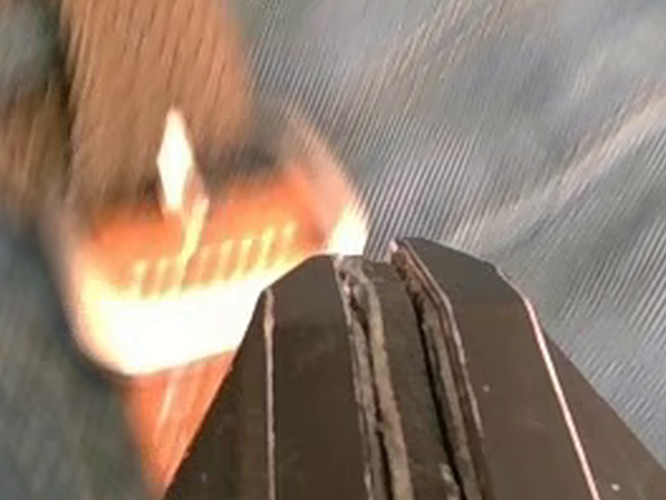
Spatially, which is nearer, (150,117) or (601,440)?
(601,440)

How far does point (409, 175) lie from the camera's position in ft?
0.541

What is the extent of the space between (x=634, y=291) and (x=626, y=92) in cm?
3.7

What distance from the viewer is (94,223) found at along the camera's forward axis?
0.140 metres

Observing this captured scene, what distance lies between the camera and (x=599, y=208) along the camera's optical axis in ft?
0.531

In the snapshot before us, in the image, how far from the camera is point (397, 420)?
0.067 m

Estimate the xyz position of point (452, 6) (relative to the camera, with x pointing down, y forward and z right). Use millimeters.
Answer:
(-45, 186, 22)

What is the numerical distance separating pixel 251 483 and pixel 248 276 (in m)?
0.074

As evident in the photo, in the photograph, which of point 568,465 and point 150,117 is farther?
point 150,117

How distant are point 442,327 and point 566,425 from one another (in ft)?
0.039

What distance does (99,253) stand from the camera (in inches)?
5.44

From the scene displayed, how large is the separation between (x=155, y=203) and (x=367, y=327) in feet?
0.237

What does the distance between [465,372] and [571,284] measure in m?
0.092

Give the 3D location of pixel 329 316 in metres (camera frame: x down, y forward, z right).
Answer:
(0.005, 0.074, 0.000)

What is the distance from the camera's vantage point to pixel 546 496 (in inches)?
2.44

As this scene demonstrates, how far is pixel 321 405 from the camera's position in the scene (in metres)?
0.067

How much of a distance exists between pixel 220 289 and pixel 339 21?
7.1 cm

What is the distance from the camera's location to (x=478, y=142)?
0.551ft

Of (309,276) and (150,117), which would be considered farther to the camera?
(150,117)

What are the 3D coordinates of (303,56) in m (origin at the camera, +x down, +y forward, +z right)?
(-0.035, 0.179, -0.005)

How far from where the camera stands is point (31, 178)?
0.157 metres
